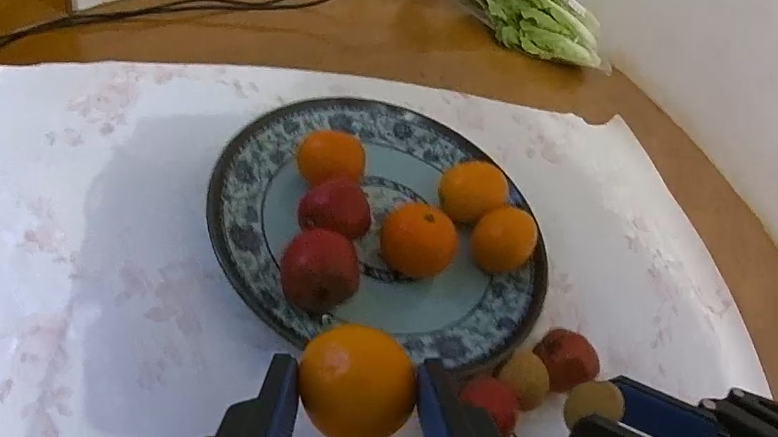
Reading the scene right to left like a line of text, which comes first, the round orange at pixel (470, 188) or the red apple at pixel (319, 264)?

the round orange

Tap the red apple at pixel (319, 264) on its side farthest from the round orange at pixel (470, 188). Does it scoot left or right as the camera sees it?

right

